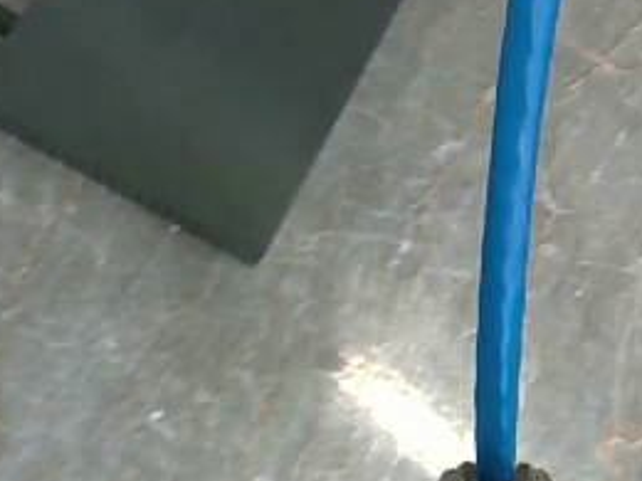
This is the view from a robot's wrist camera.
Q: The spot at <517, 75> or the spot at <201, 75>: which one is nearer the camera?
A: The spot at <517, 75>.
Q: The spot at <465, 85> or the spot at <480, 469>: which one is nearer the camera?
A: The spot at <480, 469>.
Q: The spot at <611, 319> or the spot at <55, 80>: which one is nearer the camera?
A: The spot at <55, 80>.
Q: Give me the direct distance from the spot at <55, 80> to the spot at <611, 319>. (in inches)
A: About 8.6 in.
